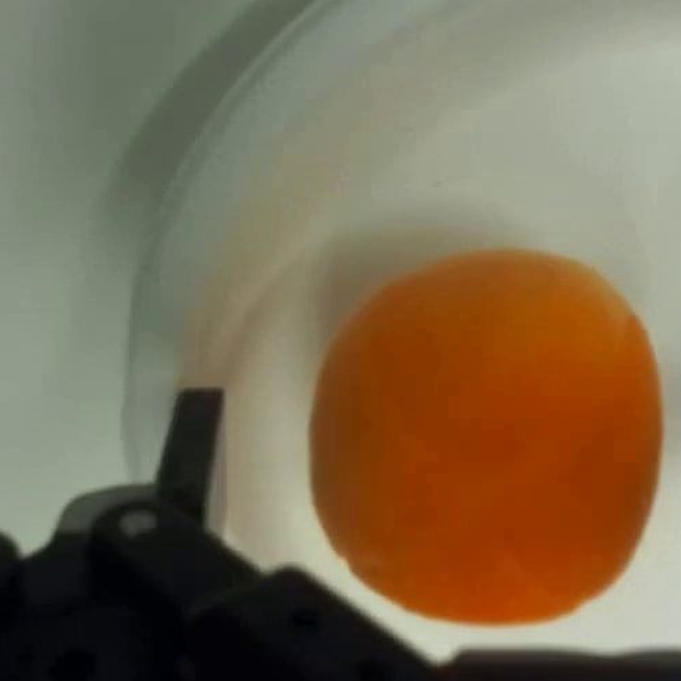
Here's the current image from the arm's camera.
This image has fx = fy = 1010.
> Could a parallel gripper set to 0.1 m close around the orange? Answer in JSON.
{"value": true}
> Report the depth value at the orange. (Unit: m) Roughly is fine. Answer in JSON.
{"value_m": 0.14}
